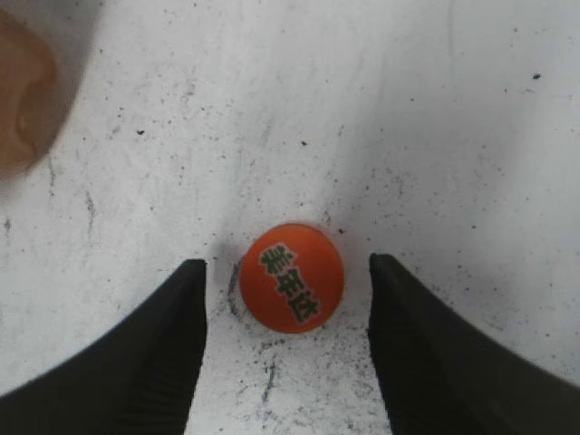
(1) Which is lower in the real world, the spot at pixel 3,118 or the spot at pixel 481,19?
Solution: The spot at pixel 481,19
